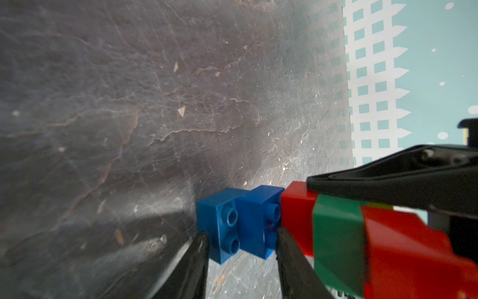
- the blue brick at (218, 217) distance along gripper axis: 0.6cm
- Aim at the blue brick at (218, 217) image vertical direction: Up
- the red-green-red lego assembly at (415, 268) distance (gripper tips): 7.2cm
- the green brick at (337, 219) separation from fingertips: 5.2cm
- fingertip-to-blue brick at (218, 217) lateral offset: Left by 1.3cm
